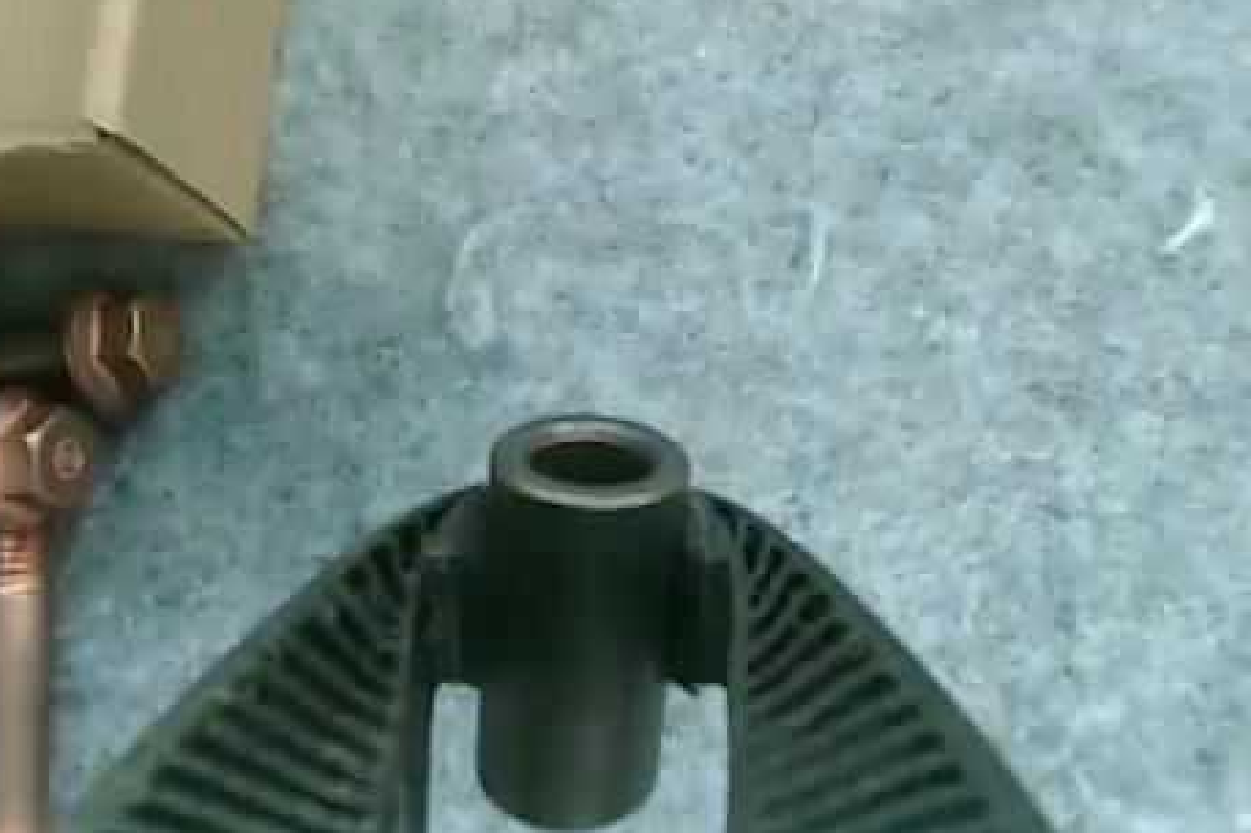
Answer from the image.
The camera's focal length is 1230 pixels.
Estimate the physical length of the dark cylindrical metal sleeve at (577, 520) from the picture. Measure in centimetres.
4.0

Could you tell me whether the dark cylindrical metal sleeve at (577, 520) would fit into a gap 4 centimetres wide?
yep

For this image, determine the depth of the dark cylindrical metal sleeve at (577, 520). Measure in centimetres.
10.8

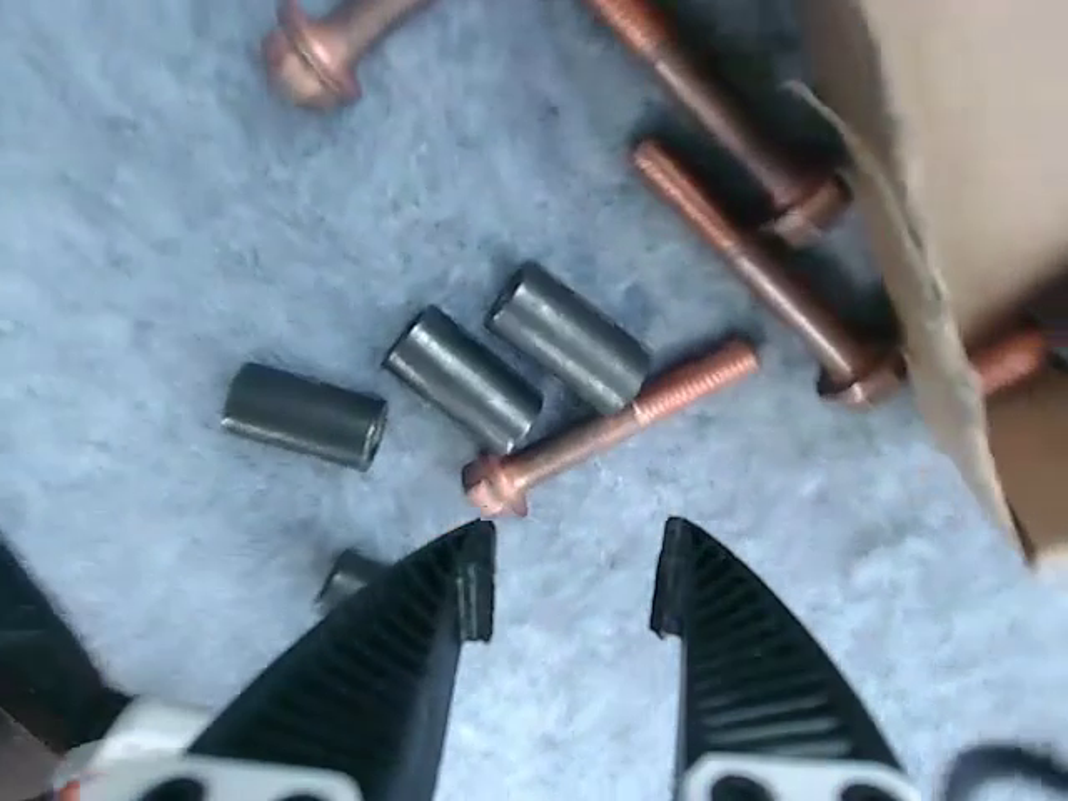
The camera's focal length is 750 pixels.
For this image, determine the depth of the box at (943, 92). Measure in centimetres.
14.3

